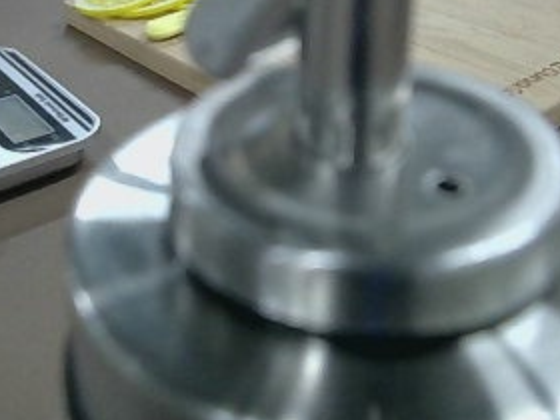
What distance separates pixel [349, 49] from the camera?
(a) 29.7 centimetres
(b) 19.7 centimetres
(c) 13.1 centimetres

c

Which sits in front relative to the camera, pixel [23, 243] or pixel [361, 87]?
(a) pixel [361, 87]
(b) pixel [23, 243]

a

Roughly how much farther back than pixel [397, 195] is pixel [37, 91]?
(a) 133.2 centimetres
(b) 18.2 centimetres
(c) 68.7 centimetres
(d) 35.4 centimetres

d

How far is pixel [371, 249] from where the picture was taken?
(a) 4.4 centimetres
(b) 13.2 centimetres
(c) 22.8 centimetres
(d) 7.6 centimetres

b

